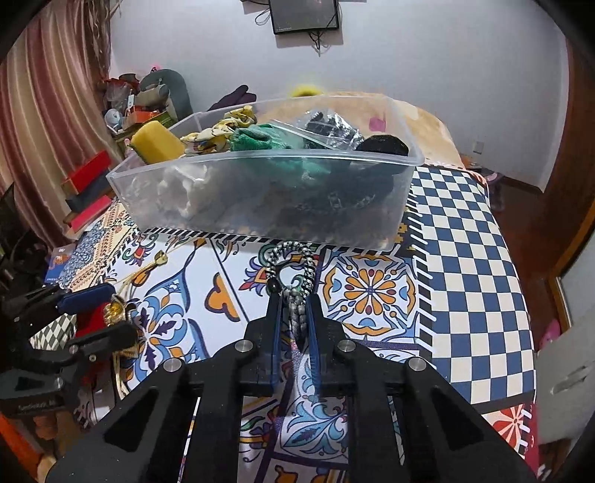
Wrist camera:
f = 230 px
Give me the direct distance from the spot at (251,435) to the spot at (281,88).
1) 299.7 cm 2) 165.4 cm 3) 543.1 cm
2
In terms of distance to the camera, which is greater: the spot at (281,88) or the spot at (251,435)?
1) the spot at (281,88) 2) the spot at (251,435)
1
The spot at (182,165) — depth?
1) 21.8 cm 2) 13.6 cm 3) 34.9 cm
2
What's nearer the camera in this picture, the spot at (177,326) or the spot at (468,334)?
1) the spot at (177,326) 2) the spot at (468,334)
2
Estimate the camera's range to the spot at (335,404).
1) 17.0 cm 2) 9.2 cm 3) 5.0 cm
2
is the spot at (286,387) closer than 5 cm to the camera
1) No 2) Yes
1
